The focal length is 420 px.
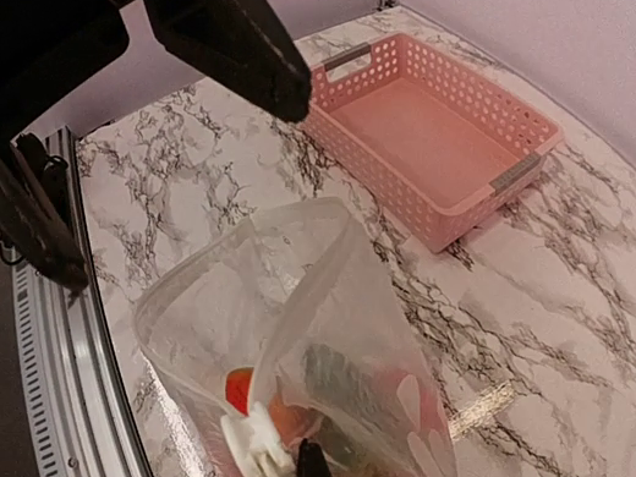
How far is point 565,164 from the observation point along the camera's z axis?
1.626ft

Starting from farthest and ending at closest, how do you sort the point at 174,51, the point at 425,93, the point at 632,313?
the point at 425,93
the point at 632,313
the point at 174,51

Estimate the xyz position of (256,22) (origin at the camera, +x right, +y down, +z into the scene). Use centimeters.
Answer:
(-1.1, -4.0, 7.1)

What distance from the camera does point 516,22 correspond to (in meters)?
0.581

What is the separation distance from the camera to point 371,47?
0.556 meters

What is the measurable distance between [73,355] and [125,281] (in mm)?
110

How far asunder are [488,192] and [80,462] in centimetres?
49.3

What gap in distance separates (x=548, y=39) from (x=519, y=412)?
0.535 m

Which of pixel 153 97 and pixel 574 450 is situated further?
pixel 153 97

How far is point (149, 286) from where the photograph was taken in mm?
457

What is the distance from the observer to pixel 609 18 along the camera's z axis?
42.3 cm

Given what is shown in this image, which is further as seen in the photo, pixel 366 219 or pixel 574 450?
pixel 366 219

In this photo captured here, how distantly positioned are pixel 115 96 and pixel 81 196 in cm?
24.9

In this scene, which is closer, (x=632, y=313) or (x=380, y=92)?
(x=632, y=313)

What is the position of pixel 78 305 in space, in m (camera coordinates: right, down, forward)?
(-0.295, 0.081, 0.459)

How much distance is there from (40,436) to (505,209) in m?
0.595

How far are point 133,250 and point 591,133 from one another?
0.658 meters

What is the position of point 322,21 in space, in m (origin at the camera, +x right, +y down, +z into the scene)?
(0.016, -0.466, 0.829)

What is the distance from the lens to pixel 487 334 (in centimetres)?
38.6

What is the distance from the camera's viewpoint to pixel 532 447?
31.8 cm

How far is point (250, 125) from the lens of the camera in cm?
60.4

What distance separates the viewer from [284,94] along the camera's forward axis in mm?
80

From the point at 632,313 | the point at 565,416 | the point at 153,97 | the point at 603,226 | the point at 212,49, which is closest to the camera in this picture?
the point at 212,49
